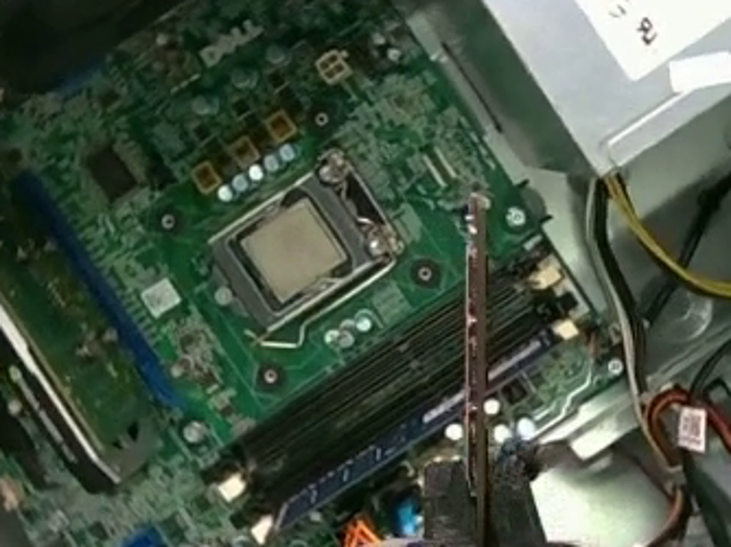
- What is the camera-frame offset (left/right, up/down, forward/back) of the motherboard at x=169, y=278 relative to the CPU socket at x=309, y=246?
1) left by 5.8 cm; down by 1.4 cm; forward by 0.6 cm
2) right by 5.8 cm; down by 1.4 cm; forward by 0.6 cm
- 1
- is the CPU socket less than 6 cm across
1) No
2) Yes
- 2
